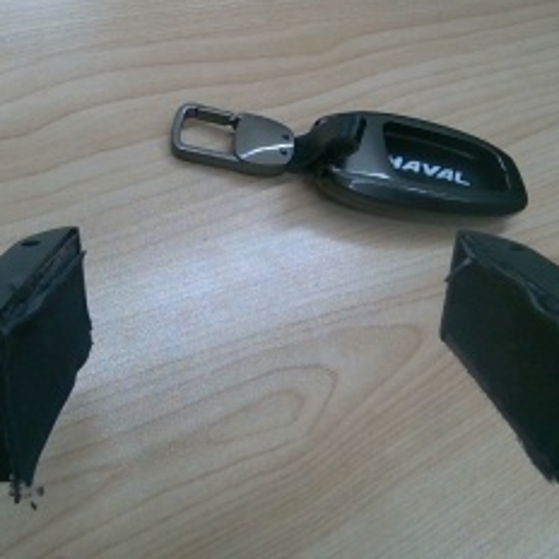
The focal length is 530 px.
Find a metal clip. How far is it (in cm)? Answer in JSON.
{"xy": [261, 155], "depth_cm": 17.8}
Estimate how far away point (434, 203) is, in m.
0.182
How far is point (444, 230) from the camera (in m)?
0.198
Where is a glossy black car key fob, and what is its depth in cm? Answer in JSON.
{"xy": [393, 165], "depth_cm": 18.2}
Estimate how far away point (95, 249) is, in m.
0.156
